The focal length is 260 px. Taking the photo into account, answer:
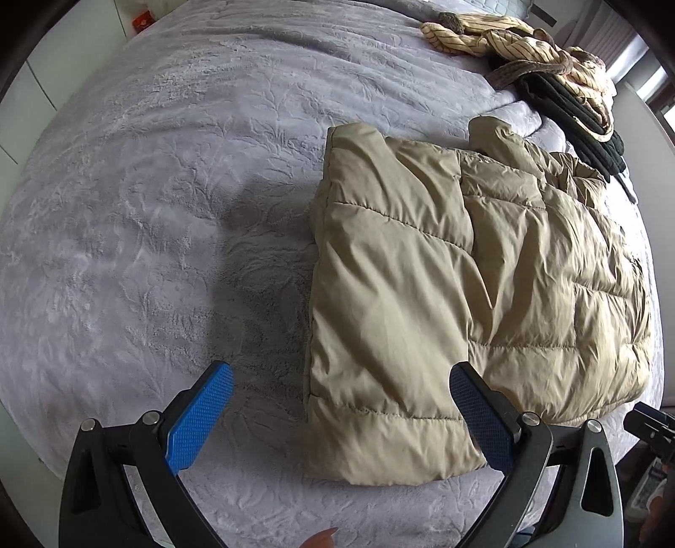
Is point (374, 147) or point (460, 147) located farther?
point (460, 147)

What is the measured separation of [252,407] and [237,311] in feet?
0.251

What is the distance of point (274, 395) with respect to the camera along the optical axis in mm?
178

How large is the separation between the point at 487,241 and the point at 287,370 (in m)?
0.177

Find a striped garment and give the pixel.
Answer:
(506, 38)

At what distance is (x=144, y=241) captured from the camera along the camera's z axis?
0.655 feet

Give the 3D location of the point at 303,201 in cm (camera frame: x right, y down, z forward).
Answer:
(-3.4, -7.9, 22.9)

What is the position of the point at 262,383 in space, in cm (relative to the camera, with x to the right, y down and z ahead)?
(-5.8, 7.4, 17.9)

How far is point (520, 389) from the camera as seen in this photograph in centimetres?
14.2

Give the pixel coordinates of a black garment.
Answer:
(568, 118)

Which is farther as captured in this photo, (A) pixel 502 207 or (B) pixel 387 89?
(B) pixel 387 89

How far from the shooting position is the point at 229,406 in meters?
0.170

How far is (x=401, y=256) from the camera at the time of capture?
143mm

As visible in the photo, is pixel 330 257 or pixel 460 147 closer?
pixel 330 257

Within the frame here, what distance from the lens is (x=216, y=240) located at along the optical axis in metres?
0.209

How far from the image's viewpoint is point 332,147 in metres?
0.166

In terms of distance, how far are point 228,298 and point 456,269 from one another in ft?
0.564

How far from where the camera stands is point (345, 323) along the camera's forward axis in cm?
12.8

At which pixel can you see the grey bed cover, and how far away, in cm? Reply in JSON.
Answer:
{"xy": [168, 211], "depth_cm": 21.1}

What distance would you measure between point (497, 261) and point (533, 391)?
10.1 centimetres
